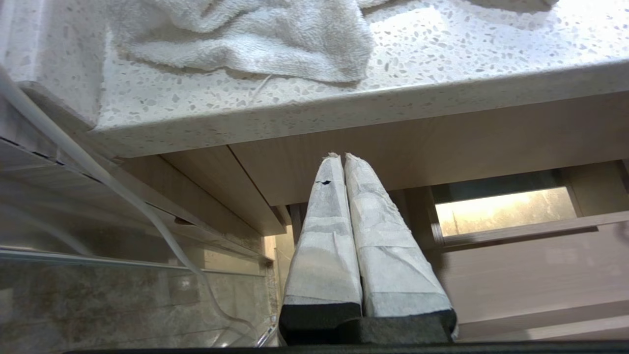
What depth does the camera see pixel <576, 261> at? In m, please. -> about 0.674 metres
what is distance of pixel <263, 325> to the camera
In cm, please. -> about 72.7 centimetres
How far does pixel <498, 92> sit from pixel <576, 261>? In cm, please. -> about 73.1 centimetres
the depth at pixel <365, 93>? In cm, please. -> about 15.4 centimetres
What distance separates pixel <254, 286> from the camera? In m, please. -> about 0.689 metres
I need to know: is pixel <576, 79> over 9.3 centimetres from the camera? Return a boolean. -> true
